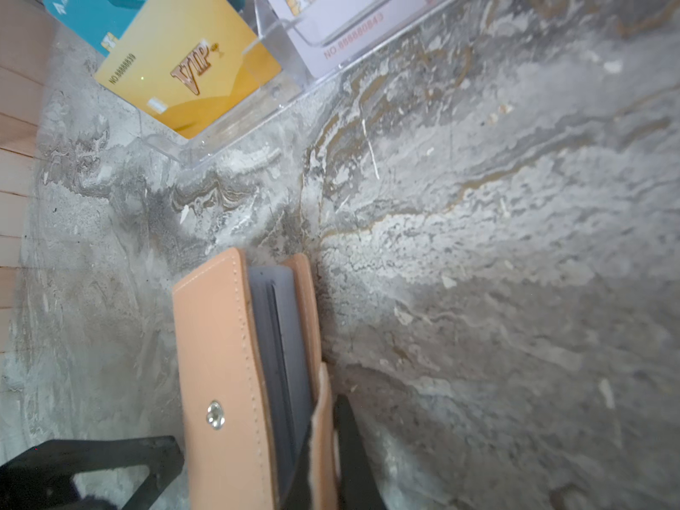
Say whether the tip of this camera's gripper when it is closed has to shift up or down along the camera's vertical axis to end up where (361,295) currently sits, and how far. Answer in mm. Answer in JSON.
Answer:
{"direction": "up", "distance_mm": 34}

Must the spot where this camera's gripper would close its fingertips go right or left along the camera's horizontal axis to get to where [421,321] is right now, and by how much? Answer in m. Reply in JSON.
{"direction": "right", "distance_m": 0.033}

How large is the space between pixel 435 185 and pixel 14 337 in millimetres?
615

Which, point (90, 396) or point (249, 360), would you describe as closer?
point (249, 360)

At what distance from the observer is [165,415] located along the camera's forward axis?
0.580 feet

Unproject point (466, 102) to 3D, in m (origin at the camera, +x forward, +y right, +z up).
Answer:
(0.099, 0.043, 0.049)

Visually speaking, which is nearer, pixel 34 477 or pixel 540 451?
pixel 540 451

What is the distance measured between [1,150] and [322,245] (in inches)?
26.78

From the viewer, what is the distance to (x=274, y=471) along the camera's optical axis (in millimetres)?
86

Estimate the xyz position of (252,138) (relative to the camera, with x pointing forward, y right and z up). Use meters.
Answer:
(0.156, -0.049, 0.061)

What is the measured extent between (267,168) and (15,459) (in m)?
0.179

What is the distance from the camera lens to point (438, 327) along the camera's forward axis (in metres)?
0.097

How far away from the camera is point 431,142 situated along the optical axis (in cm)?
10.4

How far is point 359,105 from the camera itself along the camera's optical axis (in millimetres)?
121

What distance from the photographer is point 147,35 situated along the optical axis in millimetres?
125

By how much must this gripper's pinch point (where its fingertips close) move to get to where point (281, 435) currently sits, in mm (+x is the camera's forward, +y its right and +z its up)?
(1, -15, -8)

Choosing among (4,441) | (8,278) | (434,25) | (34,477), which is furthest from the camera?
(8,278)

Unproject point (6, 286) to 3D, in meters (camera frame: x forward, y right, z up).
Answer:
(0.472, -0.583, -0.052)

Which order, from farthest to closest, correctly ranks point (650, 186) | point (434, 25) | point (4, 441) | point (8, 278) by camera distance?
1. point (8, 278)
2. point (4, 441)
3. point (434, 25)
4. point (650, 186)

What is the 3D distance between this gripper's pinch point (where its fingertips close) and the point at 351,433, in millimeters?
20

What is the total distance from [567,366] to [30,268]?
0.595 m

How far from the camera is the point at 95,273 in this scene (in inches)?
10.19

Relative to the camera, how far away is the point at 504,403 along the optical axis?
86mm

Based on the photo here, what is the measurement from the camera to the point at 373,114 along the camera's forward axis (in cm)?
11.7

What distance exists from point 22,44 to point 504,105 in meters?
0.776

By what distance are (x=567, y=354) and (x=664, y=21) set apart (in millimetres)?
83

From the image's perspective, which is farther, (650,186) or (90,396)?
(90,396)
